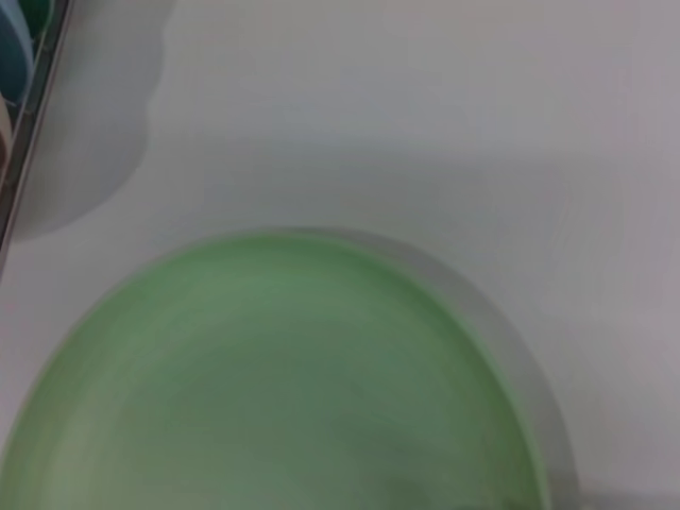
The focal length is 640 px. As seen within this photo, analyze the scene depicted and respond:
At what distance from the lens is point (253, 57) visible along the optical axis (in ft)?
1.015

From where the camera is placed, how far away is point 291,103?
298mm

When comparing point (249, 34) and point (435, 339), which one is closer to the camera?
point (435, 339)

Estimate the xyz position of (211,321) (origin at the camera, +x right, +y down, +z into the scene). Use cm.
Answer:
(-5.8, 2.8, 27.7)

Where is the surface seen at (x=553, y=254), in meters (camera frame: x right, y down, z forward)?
(0.080, -0.001, 0.252)

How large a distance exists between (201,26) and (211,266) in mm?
131

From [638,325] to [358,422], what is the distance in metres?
0.111

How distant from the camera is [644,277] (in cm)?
24.2

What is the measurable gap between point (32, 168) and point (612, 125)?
27.6cm

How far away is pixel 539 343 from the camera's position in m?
0.246

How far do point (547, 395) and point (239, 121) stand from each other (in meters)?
0.181

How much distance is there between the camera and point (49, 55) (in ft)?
1.126

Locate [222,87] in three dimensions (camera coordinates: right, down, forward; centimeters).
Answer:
(-6.0, -8.1, 31.0)

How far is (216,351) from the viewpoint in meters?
0.275

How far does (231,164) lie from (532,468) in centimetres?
18.1

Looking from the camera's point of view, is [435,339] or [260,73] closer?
[435,339]

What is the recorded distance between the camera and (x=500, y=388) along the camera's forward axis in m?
0.232

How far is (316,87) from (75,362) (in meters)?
0.161

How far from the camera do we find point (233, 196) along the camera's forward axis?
0.294m

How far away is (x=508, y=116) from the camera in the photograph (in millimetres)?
269
